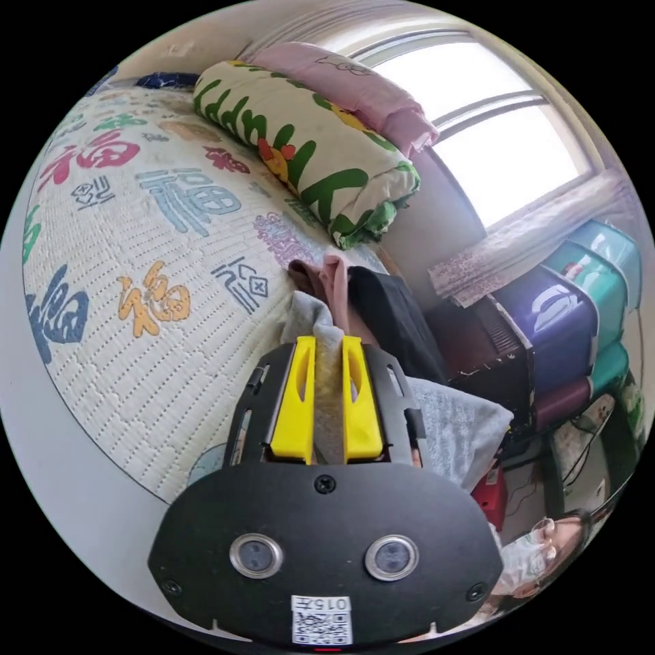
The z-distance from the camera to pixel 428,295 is 1.695 meters.
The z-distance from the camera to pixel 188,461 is 0.164 meters.
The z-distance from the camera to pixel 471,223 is 1.262 meters.
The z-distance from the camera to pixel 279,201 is 0.619 meters.
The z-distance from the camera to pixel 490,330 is 1.015 meters.
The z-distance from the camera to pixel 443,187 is 1.197 meters.
